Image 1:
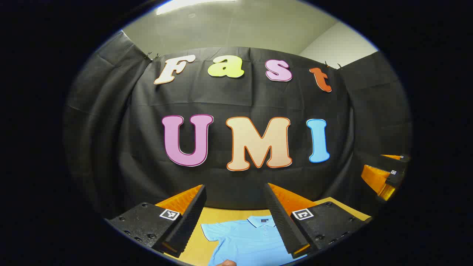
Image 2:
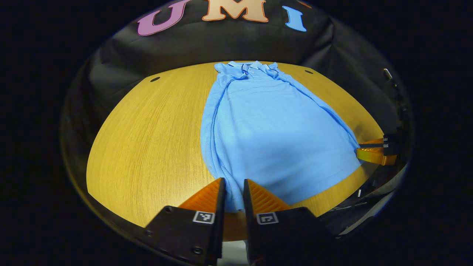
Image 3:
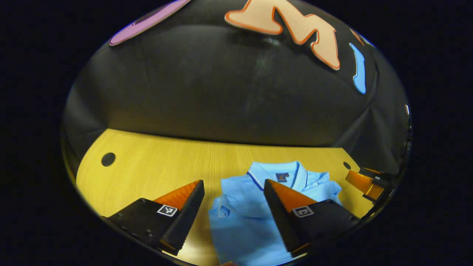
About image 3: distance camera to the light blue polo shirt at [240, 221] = 138 mm.
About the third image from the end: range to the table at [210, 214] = 496 mm.
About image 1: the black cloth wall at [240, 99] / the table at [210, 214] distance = 742 mm.
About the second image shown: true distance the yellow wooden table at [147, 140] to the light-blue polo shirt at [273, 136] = 230 mm.
